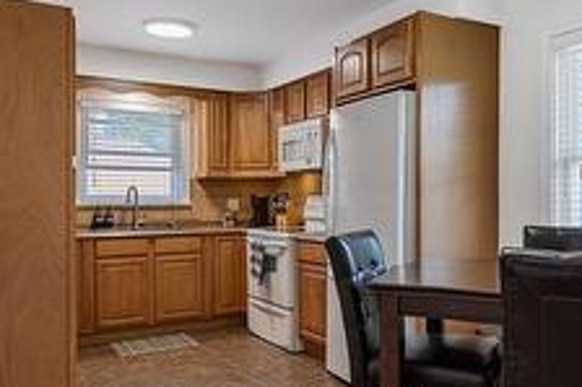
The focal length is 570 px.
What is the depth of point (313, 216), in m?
4.51
